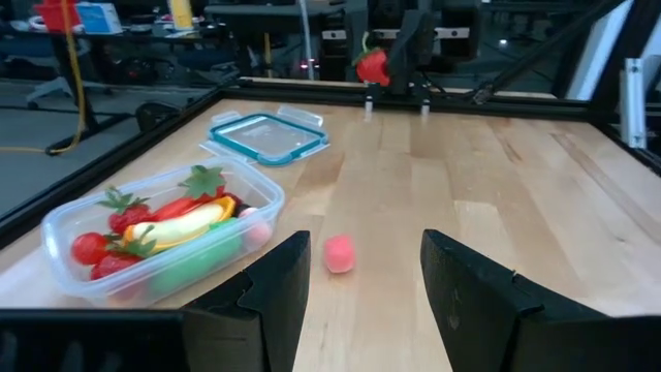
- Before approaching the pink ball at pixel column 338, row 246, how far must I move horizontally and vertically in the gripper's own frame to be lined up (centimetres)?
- 0.7cm left, 8.7cm down.
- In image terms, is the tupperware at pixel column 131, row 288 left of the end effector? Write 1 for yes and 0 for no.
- 1
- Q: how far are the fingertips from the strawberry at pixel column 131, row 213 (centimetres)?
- 25.0cm.
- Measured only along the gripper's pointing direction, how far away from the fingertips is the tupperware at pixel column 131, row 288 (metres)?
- 0.095m.
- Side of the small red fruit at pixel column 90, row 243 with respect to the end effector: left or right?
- Left.
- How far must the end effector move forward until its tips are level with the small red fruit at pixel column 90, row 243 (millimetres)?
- 126mm.
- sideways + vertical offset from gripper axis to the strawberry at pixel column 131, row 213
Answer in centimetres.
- 18.2cm left, 6.0cm down.
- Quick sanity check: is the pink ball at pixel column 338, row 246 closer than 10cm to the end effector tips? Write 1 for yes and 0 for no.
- 0
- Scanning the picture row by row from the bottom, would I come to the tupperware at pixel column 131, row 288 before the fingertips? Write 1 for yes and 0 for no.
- 1.
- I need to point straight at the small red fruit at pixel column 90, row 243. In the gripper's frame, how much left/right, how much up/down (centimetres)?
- 19.6cm left, 7.0cm down.
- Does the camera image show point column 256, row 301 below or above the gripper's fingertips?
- Below.
